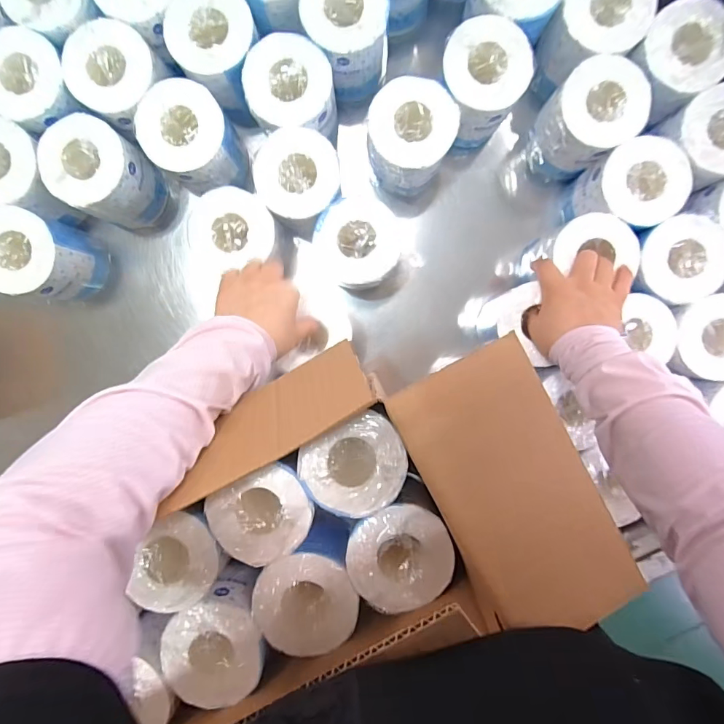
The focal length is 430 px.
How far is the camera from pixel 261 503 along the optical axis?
40.0cm

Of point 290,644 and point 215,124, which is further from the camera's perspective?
point 215,124

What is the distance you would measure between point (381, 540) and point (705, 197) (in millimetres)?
535

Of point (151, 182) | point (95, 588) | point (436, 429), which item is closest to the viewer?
point (95, 588)

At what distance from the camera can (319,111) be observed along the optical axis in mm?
478

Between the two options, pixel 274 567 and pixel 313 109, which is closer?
pixel 274 567

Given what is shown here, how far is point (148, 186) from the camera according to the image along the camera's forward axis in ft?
1.772

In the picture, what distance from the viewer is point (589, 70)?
46.5 cm

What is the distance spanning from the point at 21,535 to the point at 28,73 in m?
0.531

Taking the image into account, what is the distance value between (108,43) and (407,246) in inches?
16.26

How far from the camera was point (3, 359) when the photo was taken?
2.340 feet

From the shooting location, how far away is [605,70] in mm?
463

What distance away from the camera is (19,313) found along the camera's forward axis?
2.354 ft

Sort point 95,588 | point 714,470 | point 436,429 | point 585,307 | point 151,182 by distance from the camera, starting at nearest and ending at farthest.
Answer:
point 95,588
point 436,429
point 714,470
point 585,307
point 151,182

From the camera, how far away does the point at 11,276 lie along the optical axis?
49.6 cm

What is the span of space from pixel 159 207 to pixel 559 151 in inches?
20.35

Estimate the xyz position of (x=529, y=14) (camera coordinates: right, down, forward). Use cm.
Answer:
(18.2, -37.6, 46.5)

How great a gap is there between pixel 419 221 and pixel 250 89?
25.8 cm

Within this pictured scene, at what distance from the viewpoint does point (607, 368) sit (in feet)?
1.303

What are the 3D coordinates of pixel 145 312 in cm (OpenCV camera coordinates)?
(-31.3, -7.1, 62.1)

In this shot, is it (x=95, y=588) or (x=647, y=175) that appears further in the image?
(x=647, y=175)

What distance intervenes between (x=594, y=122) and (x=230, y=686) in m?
0.689

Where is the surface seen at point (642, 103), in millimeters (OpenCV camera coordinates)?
(305, -281, 467)
